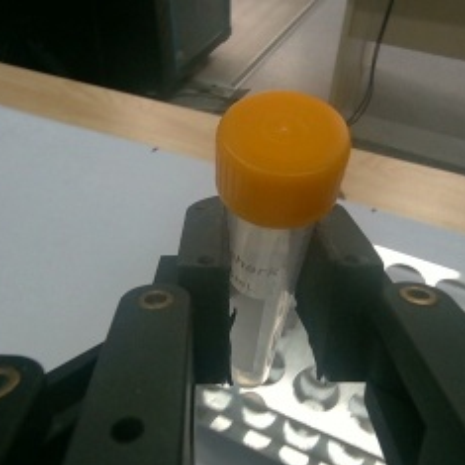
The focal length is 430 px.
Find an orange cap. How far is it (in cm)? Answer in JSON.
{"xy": [281, 133], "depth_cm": 5.8}
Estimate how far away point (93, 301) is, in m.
0.29
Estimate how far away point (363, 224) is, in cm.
33.0
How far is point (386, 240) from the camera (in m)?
0.32
